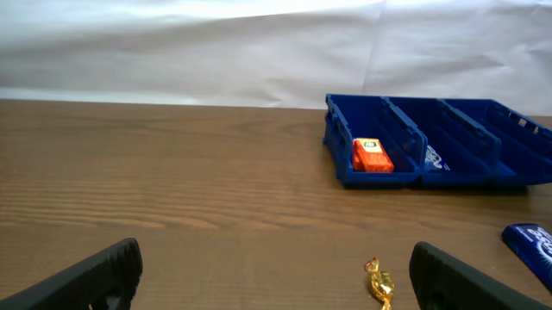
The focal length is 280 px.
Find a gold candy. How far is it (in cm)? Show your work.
Pixel: (380, 282)
Edges: (370, 290), (390, 278)
Size in pixels = √((390 − 370)² + (290 − 278)²) = 23 px
Real size ≈ 2.2 cm
Distance from the camera = focal length × real size ÷ size in pixels = 280 × 2.2 ÷ 23 = 26.8 cm
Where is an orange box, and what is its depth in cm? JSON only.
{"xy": [371, 158], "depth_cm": 37.4}
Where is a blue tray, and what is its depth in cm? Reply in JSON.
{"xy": [470, 128], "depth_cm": 40.0}
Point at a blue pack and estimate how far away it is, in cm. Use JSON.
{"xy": [526, 237], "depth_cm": 29.3}
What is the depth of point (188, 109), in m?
0.59
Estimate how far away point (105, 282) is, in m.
0.08
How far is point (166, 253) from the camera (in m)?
0.29
